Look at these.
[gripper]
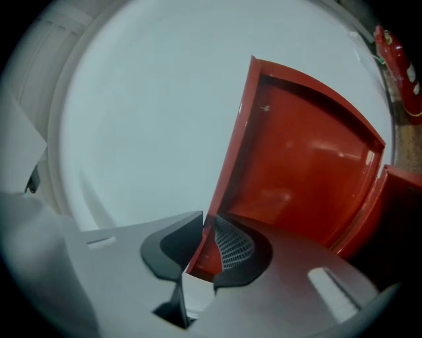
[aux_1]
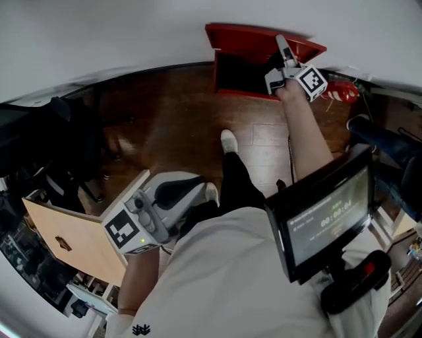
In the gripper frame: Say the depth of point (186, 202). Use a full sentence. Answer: Looking through the camera, point (186, 202) is about 4.4 in away.
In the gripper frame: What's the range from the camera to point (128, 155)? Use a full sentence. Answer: Point (128, 155) sits 4.2 in from the camera.
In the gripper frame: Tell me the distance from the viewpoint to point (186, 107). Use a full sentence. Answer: Judging by eye, point (186, 107) is 3.5 in from the camera.
